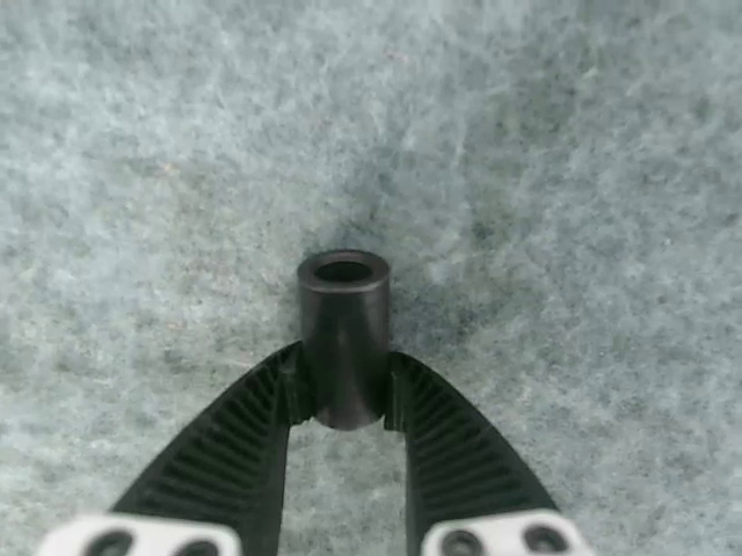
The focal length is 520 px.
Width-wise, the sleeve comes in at 1.8 centimeters.
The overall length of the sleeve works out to 4.0 centimeters.
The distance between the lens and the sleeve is 10.3 centimeters.
